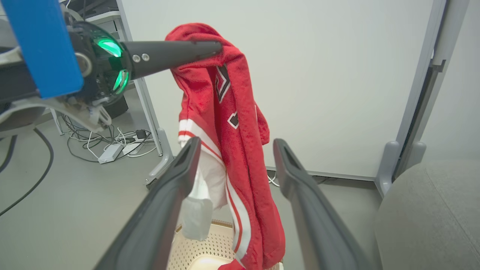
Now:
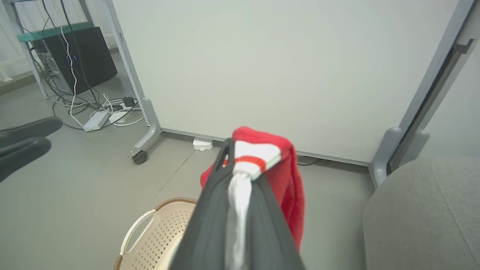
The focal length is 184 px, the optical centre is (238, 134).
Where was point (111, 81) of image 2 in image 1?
[123, 116]
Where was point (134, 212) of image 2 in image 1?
hidden
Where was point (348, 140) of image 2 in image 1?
[351, 156]
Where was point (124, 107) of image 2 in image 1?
[137, 139]
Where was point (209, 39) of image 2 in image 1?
hidden
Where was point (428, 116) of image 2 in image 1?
[421, 128]
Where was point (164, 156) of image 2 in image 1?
hidden
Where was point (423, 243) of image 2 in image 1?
[428, 236]
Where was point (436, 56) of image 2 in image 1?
[417, 76]
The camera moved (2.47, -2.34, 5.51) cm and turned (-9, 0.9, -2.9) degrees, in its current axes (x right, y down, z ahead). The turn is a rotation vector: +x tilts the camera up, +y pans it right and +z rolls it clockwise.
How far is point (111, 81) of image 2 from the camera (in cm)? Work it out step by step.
Match in image 1: (123, 116)
Lens distortion: small
Corrected for the turn = (123, 116) rotated by (9, -0.9, 2.9) degrees = (117, 80)
Parallax in x = 117 - 111 = 6 px, too small to triangulate
Estimated depth ~ 180.0 cm
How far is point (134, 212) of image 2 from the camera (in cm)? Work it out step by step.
Match in image 1: hidden, so can't triangulate
Estimated depth ~ 63.4 cm
